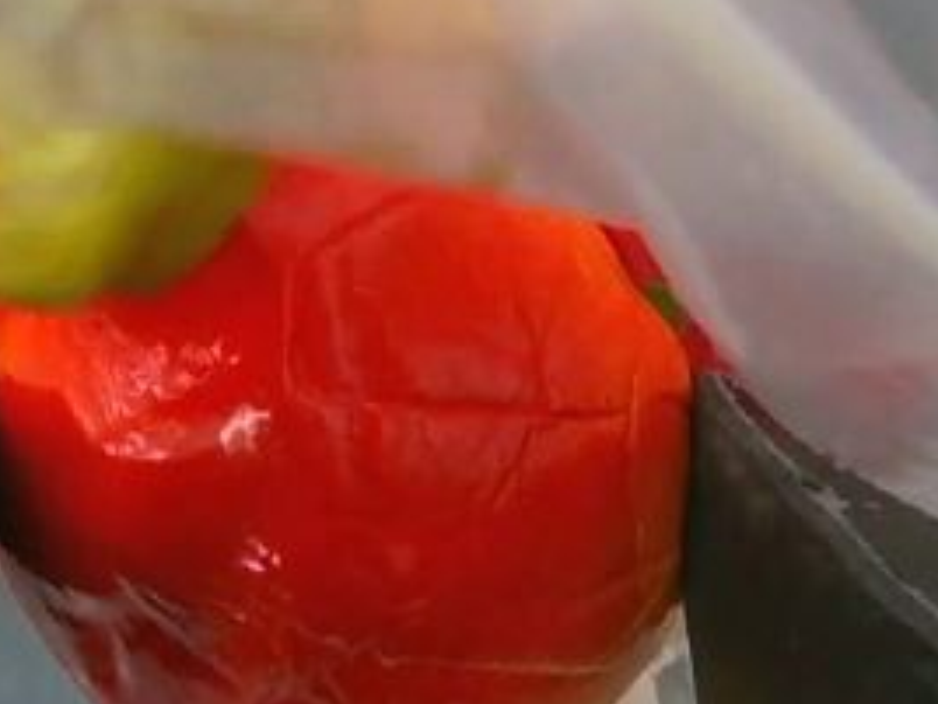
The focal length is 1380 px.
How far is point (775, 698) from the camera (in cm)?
11.3
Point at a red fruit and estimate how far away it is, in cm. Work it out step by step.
Location: (327, 401)
Endpoints: (10, 526), (684, 442)
Size in pixels = √((684 - 10)² + (526 - 442)²) = 679 px
Real size ≈ 6.5 cm
Depth = focal length · real size / size in pixels = 1380 · 6.5 / 679 = 13.2 cm
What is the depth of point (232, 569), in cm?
12.1
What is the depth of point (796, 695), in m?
0.107
